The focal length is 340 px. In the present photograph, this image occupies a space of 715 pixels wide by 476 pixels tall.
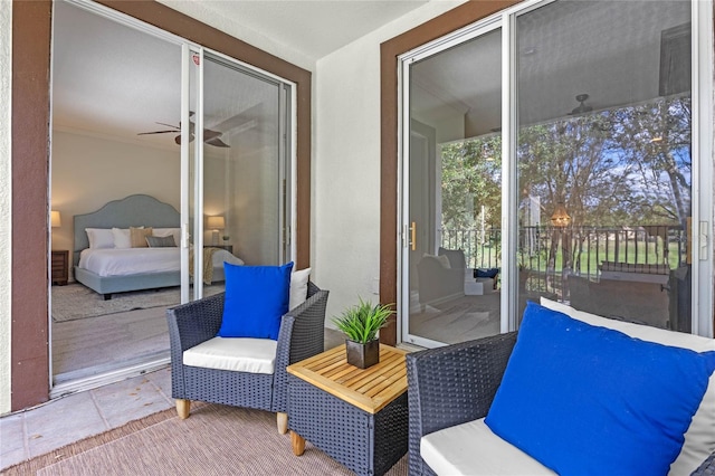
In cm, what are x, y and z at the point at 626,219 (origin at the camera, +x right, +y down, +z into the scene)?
(148, -10, 185)

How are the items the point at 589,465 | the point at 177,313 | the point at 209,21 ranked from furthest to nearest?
the point at 209,21 > the point at 177,313 > the point at 589,465

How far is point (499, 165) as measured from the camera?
2369mm

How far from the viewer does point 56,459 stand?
152 cm

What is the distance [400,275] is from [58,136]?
5.15 m

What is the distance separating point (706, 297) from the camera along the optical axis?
1.69 m

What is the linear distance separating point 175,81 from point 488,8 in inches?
100

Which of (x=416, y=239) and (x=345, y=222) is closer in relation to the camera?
(x=416, y=239)

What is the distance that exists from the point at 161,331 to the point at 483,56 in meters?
3.72

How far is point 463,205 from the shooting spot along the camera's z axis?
8.45 ft

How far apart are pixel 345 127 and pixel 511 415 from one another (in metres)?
2.92

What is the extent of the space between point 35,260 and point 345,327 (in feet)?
6.20

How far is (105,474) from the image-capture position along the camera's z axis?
144 centimetres

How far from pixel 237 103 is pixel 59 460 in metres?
2.73

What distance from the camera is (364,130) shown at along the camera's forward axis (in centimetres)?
320

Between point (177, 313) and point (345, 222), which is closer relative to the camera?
point (177, 313)

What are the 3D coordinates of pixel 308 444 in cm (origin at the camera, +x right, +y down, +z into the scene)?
(-24, 102, 165)

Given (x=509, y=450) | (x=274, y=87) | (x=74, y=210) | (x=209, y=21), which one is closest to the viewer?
(x=509, y=450)

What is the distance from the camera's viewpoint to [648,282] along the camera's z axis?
1.84m

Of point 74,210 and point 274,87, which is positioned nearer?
point 274,87

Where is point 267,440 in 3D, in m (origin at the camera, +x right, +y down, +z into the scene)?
(-0.45, 1.01, 1.68)

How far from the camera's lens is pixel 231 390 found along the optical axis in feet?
5.80

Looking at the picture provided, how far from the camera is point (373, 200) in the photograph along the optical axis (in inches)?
123
